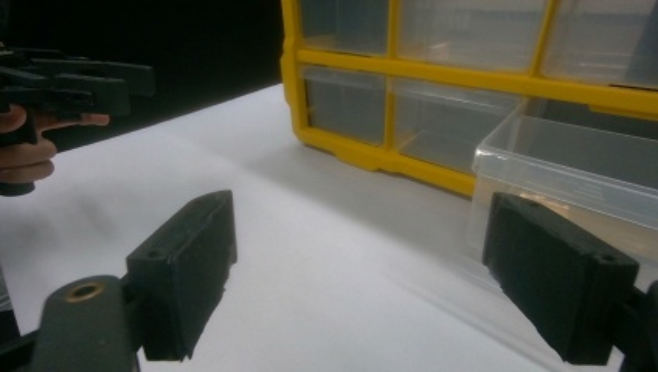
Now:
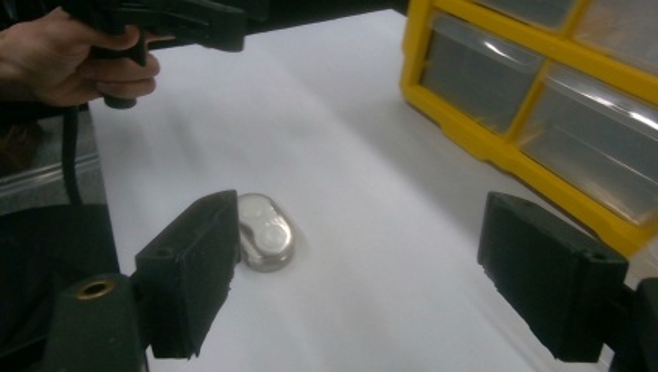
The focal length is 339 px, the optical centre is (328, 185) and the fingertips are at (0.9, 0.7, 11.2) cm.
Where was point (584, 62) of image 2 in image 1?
[411, 71]
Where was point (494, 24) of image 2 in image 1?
[344, 62]
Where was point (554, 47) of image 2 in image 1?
[387, 65]
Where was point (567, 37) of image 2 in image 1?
[393, 57]
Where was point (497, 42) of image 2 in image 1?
[351, 74]
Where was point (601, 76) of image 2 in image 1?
[425, 77]
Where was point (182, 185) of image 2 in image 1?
[95, 256]
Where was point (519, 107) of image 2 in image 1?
[386, 119]
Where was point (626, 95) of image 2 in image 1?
[446, 85]
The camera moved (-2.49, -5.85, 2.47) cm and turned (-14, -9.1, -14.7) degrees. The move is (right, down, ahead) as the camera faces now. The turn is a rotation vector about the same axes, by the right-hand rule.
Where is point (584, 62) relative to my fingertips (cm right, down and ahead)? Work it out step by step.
Same point in image 1: (411, 71)
Lens distortion: small
Without the rotation = (411, 71) rotated by (14, 9.1, 14.7) degrees = (529, -4)
Parallax in y = -4 - 62 = -66 px
Pixels from centre = -4 - 185 = -189 px
Depth = (focal length * move down - pixels from centre * move ahead) / parallax = (339 * (-5.85) - (-189) * 2.47) / (-66) = (-1983.15 - (-466.83)) / (-66) = -1516.32 / (-66) = 23.0 cm
Right of the camera ~ 17.6 cm
Down from the camera ~ -8.4 cm
From the fingertips = (right, down, depth) - fingertips = (17.6, -8.4, 23.0) - (0.9, 0.7, 11.2) = (16.7, -9.1, 11.8) cm
Would the fingertips close on that exact spot? no
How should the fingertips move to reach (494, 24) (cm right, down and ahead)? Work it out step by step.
Same point in image 1: (344, 62)
Lens distortion: small
Without the rotation = (344, 62) rotated by (14, 9.1, 14.7) degrees = (452, -31)
Parallax in y = -31 - 24 = -55 px
Pixels from centre = -31 - 185 = -216 px
Depth = (focal length * move down - pixels from centre * move ahead) / parallax = (339 * (-5.85) - (-216) * 2.47) / (-55) = (-1983.15 - (-533.52)) / (-55) = -1449.63 / (-55) = 26.4 cm
Right of the camera ~ 13.1 cm
Down from the camera ~ -12.8 cm
From the fingertips = (right, down, depth) - fingertips = (13.1, -12.8, 26.4) - (0.9, 0.7, 11.2) = (12.2, -13.5, 15.2) cm
Would the fingertips close on that exact spot? no
